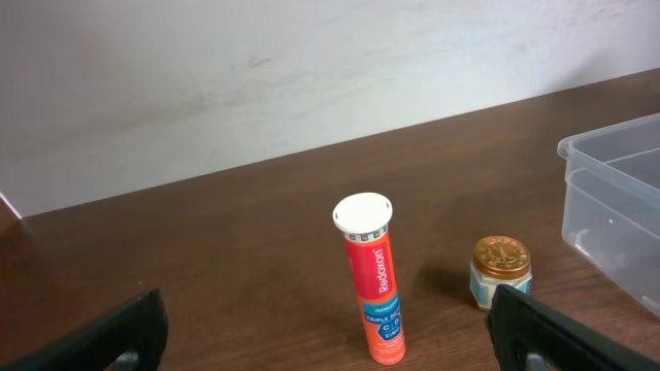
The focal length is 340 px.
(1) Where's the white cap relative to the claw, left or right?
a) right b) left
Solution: a) right
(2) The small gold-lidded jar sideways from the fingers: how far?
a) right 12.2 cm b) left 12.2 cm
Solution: a) right 12.2 cm
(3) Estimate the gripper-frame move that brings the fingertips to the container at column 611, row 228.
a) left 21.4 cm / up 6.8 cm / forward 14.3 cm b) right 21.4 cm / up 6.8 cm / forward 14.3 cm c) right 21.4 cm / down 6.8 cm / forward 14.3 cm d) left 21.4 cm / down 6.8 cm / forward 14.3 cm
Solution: c) right 21.4 cm / down 6.8 cm / forward 14.3 cm
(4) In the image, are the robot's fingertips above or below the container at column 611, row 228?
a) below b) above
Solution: a) below
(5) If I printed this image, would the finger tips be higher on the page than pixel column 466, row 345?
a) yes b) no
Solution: a) yes
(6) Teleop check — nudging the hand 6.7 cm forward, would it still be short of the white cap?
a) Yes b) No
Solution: a) Yes
